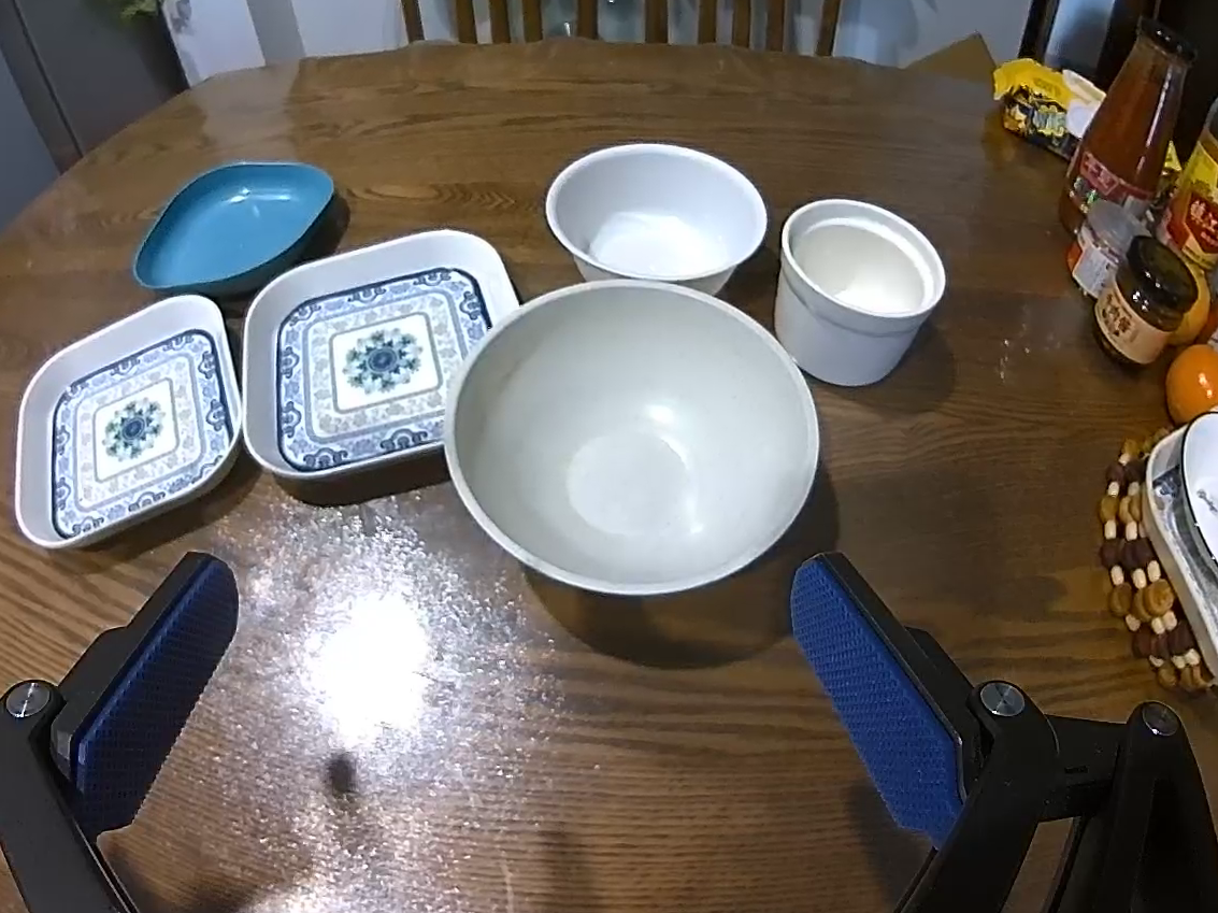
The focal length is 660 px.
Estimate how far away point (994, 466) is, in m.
0.271
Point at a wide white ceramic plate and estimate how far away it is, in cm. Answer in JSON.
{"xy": [131, 417], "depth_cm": 33.4}
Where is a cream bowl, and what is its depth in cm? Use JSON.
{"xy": [632, 437], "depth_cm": 29.1}
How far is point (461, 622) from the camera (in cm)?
25.5
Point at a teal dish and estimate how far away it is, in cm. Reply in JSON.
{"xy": [239, 223], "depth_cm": 42.8}
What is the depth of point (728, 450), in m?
0.275
